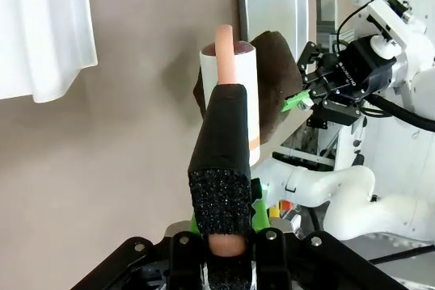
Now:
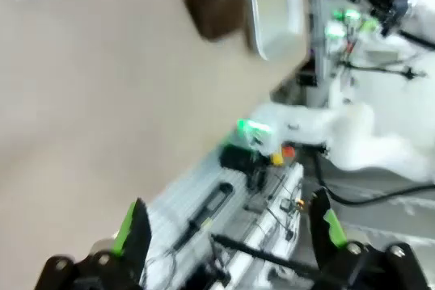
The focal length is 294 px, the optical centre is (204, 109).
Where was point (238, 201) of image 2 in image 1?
hidden
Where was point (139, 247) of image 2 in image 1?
on the gripper
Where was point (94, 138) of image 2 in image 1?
[63, 230]
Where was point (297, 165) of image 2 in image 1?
[295, 217]
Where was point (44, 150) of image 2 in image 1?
[13, 243]
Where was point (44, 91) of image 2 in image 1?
[10, 194]
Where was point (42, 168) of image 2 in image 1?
[12, 257]
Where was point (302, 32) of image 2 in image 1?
hidden
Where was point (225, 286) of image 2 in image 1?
out of view
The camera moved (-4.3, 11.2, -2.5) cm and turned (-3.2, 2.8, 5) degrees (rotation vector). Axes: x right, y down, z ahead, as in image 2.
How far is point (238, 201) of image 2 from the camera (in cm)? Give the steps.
Match in image 1: hidden, so can't triangulate
Depth ≈ 95.4 cm
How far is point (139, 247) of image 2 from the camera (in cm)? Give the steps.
Match in image 1: it moves with the camera, so can't triangulate
Depth ≈ 10.7 cm
